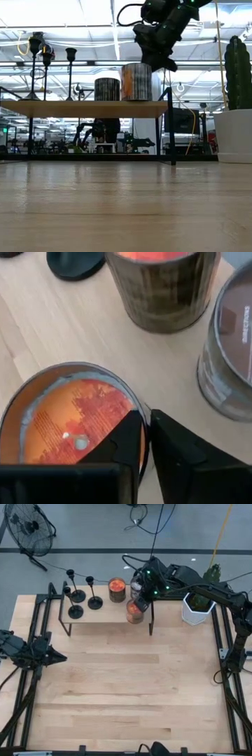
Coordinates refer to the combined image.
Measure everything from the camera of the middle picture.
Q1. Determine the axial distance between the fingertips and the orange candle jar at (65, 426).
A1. About 21 millimeters

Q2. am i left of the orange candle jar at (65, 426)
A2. No

